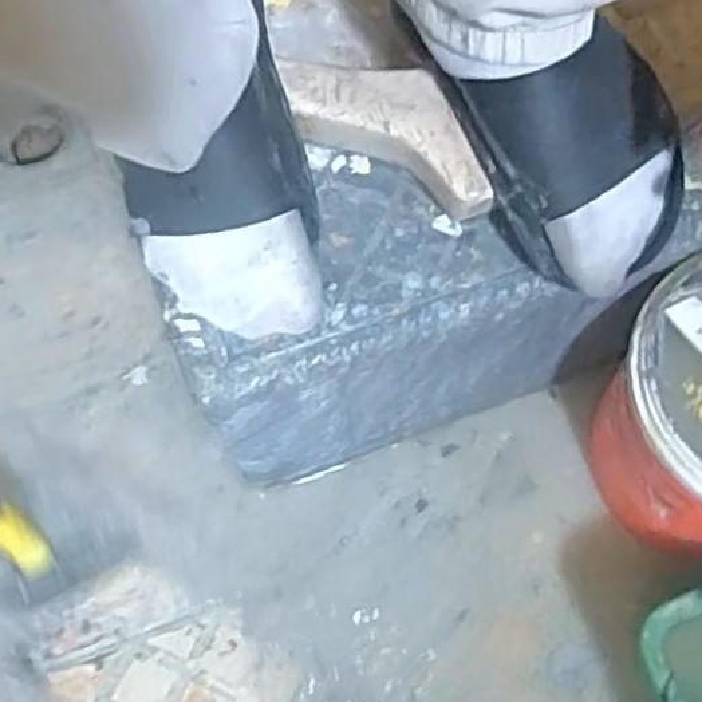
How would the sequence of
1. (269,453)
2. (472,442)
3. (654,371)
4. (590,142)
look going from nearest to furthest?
1. (590,142)
2. (654,371)
3. (269,453)
4. (472,442)

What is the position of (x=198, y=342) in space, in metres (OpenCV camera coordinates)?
(-0.089, -0.005, 0.520)

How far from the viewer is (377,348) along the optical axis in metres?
0.520

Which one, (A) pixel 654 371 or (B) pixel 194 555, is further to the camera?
(B) pixel 194 555

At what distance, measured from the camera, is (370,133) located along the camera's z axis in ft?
1.702

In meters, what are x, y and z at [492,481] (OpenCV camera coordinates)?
(0.114, 0.106, 0.685)

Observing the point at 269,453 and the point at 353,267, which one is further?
the point at 269,453

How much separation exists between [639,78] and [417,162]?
13.3cm

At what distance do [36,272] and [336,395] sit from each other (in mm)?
354

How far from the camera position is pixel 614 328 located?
0.623 m

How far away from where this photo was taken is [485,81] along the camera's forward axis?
45.7cm

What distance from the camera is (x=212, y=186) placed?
483mm

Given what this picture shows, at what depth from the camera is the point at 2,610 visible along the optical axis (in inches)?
25.56

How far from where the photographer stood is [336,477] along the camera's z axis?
0.690m

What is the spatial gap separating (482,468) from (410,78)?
1.040ft

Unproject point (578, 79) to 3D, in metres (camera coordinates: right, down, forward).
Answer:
(0.122, -0.145, 0.460)

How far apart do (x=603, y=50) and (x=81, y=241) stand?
0.490 meters

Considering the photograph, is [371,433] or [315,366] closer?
[315,366]

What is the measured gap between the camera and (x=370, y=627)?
0.642 metres

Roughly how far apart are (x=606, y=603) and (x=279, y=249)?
374mm

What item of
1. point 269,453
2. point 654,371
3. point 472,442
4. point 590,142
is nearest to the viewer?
point 590,142

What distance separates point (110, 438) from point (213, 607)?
0.525 feet

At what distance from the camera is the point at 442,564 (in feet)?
2.170
